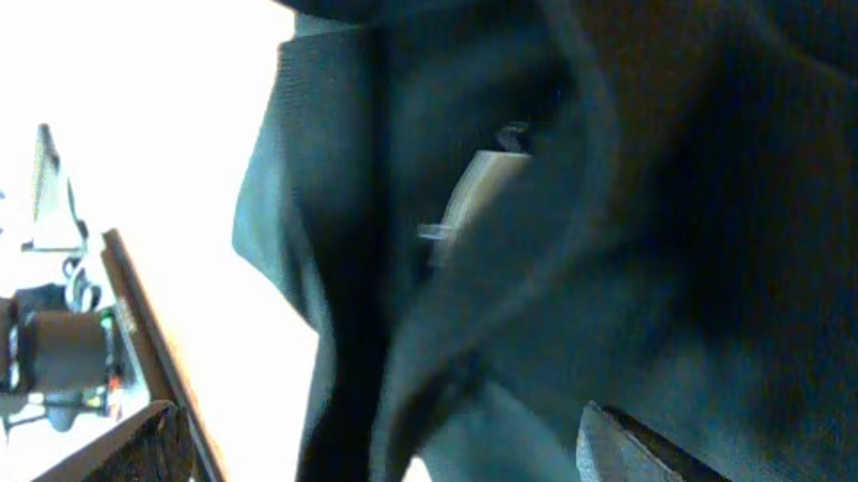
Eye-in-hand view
Prompt: my fingertips and the dark garment located at 701,277: how far apart? Tell me briefly.
Response: The gap is 8.9 centimeters.

